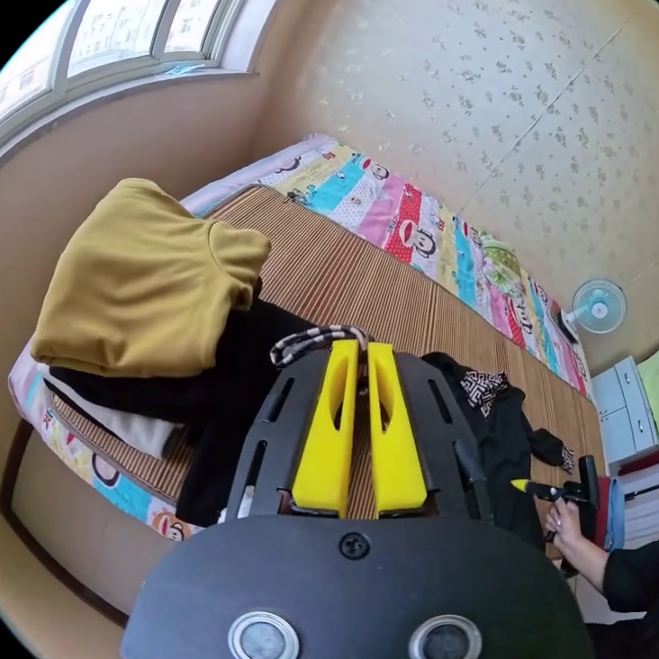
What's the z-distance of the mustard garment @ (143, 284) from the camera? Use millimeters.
248 mm.
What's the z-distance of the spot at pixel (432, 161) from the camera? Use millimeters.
1148 mm.
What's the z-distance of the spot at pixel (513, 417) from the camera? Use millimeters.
598 mm.
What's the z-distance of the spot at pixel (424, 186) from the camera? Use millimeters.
1263 mm.
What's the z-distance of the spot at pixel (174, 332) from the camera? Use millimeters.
238 mm.
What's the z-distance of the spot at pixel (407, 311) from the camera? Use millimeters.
688 mm.
